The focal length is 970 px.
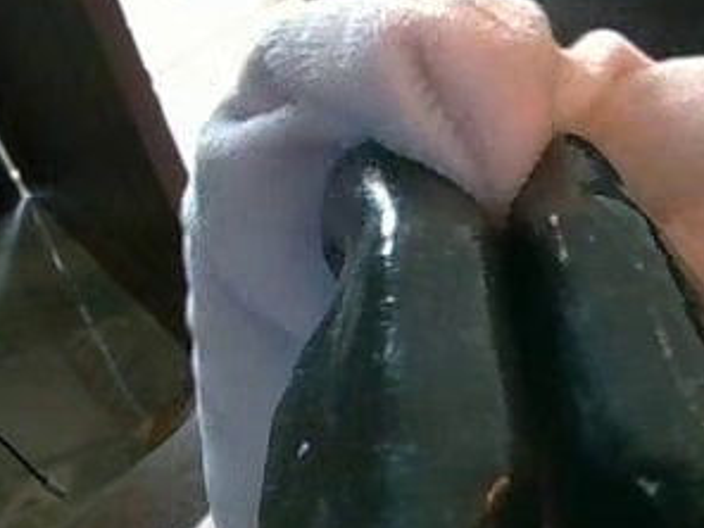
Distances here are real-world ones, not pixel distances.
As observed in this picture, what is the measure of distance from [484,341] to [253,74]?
0.156ft

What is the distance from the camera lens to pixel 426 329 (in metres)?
0.062

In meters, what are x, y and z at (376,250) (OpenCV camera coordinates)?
(0.002, -0.001, 0.071)

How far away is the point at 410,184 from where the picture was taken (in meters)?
0.080

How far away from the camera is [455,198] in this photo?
0.080m

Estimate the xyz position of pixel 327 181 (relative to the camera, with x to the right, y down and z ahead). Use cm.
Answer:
(-0.3, -0.8, 9.4)

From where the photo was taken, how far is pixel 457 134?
84 mm

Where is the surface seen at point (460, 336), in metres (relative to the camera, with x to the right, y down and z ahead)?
(0.007, 0.005, 0.062)

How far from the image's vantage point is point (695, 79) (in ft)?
0.353

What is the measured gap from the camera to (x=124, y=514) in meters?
0.479

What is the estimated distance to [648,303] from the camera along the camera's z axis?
0.064 m

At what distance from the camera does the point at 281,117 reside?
0.311 feet

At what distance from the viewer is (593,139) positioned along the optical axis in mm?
103
